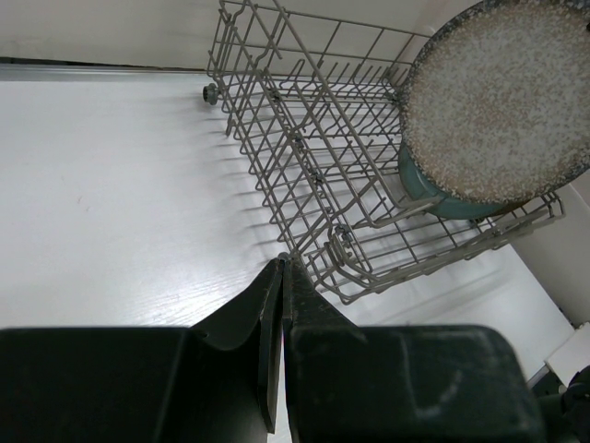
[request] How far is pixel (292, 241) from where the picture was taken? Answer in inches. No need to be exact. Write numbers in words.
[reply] twenty inches
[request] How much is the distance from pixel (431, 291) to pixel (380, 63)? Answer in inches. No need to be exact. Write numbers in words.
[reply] twenty-four inches
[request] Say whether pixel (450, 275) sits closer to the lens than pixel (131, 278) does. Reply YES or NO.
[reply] NO
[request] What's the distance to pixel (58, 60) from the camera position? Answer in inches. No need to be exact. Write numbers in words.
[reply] twenty-two inches
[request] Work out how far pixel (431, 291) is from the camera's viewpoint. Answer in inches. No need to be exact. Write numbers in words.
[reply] twenty-four inches
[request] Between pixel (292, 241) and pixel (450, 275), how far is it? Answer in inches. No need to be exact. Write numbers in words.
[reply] thirteen inches
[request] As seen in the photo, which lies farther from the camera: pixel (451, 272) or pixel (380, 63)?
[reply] pixel (380, 63)
